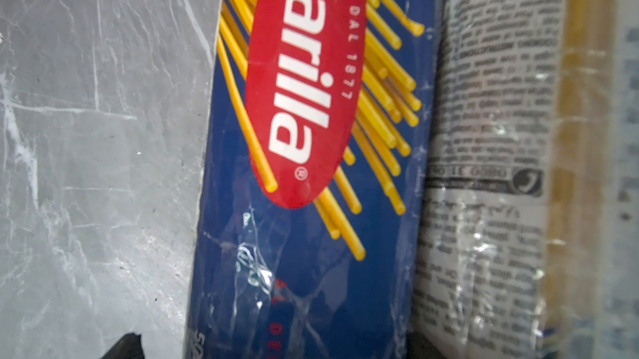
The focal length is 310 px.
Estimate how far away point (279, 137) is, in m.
0.086
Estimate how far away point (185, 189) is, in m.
0.136
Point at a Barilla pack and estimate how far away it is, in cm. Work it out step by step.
Position in the image: (329, 31)
Edge pixels: (205, 168), (422, 190)
Apparent size = √((422 − 205)² + (190 − 168)²) = 218 px
Physical size ≈ 6.3 cm
Depth = focal length × physical size ÷ apparent size = 310 × 6.3 ÷ 218 = 9.0 cm
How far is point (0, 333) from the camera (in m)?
0.148
